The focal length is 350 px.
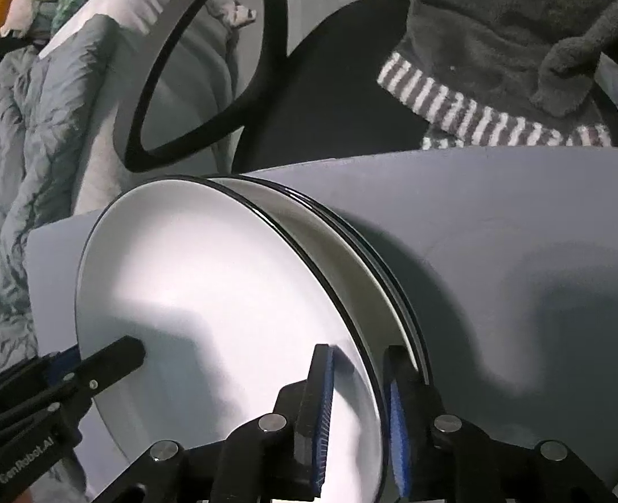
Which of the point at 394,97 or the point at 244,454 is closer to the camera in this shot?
the point at 244,454

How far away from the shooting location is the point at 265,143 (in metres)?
0.414

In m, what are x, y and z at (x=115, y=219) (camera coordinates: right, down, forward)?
(-0.088, -0.015, 0.143)

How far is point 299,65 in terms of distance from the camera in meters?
0.385

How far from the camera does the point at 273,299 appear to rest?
150mm

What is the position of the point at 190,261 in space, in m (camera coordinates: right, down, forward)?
(-0.056, 0.004, 0.159)

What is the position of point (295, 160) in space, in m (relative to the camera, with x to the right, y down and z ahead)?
(-0.016, -0.104, 0.397)

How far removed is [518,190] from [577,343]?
69 millimetres

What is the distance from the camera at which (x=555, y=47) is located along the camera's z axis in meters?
0.209

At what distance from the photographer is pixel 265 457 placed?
6.8 centimetres

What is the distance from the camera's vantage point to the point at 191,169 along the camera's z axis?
81.5 centimetres

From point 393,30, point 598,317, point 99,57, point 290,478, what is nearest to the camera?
point 290,478

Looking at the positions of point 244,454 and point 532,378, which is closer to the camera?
point 244,454

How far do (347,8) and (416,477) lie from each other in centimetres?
45.1

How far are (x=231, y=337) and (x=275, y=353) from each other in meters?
0.025

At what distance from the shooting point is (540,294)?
0.383ft

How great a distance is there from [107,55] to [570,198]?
2.823 ft

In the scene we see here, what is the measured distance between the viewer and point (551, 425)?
0.379ft

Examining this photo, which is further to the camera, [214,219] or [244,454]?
[214,219]

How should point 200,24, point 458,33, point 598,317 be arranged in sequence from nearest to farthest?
point 598,317 → point 458,33 → point 200,24

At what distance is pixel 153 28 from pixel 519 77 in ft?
1.213

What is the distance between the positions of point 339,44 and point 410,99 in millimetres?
116

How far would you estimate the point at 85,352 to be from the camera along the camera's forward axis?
16.5 centimetres
